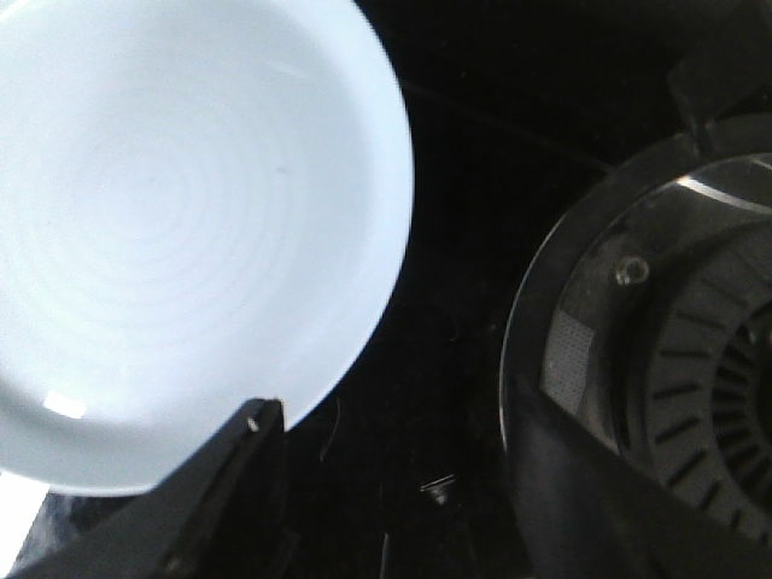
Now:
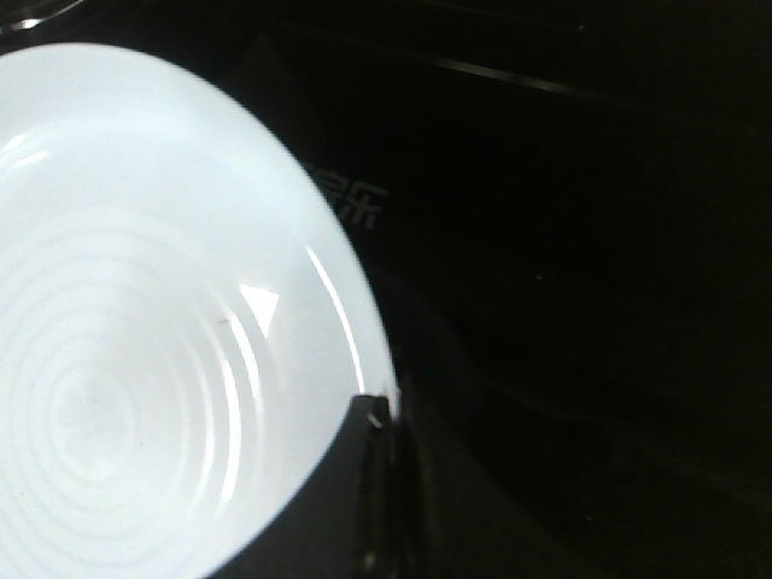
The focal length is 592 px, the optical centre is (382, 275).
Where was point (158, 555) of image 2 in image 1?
out of view
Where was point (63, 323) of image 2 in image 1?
out of view
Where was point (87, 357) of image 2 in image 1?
out of view
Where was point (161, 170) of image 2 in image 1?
out of view
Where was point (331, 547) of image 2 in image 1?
on the gripper
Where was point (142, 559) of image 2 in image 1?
out of view
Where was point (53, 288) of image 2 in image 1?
out of view
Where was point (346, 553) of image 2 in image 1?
on the gripper
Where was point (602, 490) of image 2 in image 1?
out of view
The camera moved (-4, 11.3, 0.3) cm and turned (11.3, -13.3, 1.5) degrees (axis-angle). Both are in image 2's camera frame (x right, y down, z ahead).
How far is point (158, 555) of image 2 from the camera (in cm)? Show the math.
Same point in image 1: out of view, so can't triangulate
Depth ~ 13.5 cm
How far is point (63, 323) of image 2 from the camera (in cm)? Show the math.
Same point in image 1: out of view, so can't triangulate
Depth ~ 14.0 cm
